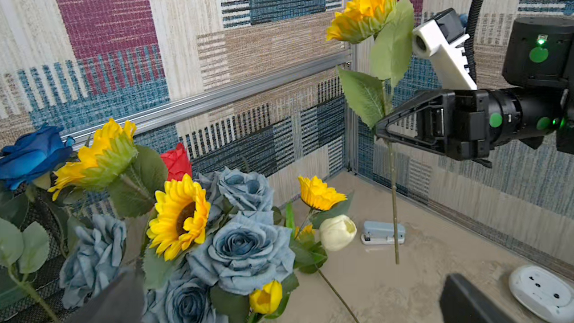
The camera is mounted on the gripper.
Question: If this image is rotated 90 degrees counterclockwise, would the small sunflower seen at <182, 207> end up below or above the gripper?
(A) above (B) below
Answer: B

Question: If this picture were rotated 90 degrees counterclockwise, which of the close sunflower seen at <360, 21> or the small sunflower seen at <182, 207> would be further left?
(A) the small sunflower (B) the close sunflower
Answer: B

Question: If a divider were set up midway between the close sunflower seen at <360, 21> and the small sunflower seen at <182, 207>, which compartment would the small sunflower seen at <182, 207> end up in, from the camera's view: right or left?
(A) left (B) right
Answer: A

